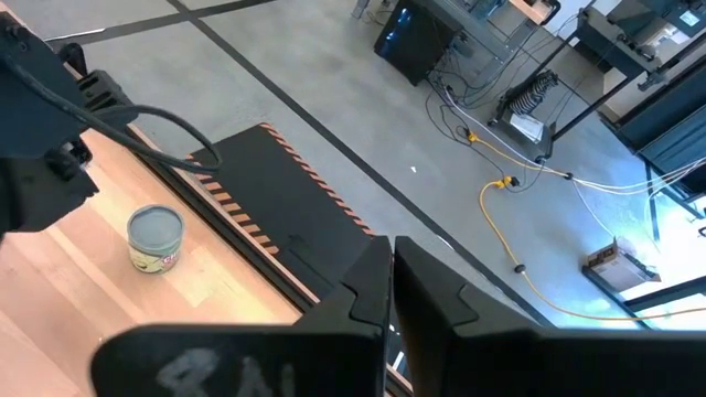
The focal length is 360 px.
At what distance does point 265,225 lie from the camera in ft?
5.019

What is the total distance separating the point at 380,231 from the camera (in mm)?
1838

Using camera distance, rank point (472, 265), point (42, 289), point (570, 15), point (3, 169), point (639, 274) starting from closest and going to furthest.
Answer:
point (3, 169) < point (42, 289) < point (472, 265) < point (639, 274) < point (570, 15)

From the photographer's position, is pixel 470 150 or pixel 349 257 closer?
pixel 349 257

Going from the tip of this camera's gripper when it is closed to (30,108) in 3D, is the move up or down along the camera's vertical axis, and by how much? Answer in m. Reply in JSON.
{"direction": "up", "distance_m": 0.065}

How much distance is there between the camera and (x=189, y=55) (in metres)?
1.893

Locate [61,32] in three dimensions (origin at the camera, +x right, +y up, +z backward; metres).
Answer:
(-1.339, 0.749, -1.607)

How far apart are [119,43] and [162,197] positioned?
1637mm

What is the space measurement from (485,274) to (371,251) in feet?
6.893

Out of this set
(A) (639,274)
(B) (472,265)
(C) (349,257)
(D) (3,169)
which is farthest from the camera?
(A) (639,274)

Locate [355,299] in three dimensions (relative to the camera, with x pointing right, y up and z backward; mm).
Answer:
(0, -19, -67)

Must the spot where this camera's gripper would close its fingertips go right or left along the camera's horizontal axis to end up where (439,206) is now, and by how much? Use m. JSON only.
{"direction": "right", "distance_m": 0.505}

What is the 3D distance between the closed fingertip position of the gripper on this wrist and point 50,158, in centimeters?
25.8

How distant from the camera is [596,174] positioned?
335.0 centimetres

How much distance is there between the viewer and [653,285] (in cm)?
247.2

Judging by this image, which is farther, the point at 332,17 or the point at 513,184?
the point at 332,17

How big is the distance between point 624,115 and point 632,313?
271.3 centimetres

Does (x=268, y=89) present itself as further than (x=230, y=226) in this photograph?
Yes

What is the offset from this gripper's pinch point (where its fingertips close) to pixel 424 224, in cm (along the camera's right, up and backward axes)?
(38.5, -13.9, -189.8)

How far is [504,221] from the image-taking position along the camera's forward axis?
2347mm

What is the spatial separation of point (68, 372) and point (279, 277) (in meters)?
0.269

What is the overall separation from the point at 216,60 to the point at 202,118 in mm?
466

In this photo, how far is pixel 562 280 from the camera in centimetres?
227.7

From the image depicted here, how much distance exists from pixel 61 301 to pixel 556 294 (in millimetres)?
2429

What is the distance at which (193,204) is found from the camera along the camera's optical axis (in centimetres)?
55.9

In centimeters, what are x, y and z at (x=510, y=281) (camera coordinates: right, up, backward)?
(91.2, -49.9, -206.7)

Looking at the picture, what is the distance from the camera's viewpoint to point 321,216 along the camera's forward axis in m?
1.693
